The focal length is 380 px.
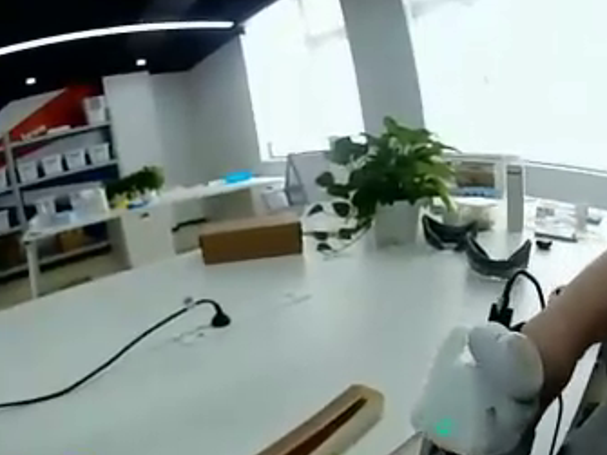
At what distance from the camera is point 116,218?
3069 mm

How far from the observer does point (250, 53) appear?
483.4 centimetres

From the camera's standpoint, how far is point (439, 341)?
578mm

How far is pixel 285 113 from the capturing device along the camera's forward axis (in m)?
4.589

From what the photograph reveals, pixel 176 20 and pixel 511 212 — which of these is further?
pixel 176 20

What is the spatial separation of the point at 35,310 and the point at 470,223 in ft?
4.380

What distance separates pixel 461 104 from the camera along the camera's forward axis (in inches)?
110.88

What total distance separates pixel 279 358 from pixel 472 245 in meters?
0.595

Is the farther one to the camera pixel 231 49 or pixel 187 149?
pixel 187 149

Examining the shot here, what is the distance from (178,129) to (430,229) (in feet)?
19.264

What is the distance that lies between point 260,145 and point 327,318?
4.555m

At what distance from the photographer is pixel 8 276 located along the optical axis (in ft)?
14.200

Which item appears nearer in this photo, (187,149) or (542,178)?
(542,178)

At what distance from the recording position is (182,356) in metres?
0.596

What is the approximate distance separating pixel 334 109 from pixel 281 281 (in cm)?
335.9

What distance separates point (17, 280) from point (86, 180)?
1.834 meters

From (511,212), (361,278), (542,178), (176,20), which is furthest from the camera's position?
(176,20)

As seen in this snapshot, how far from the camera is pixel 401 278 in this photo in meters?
0.877

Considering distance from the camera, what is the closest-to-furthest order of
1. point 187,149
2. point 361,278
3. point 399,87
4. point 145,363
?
point 145,363
point 361,278
point 399,87
point 187,149

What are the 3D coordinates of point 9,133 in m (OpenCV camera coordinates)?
(-4.393, -1.699, 4.568)

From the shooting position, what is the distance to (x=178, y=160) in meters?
6.185

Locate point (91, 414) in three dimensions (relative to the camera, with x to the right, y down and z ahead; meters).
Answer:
(-0.293, 0.259, 0.431)

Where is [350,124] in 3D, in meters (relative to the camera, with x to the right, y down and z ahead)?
(0.504, -1.057, 3.823)
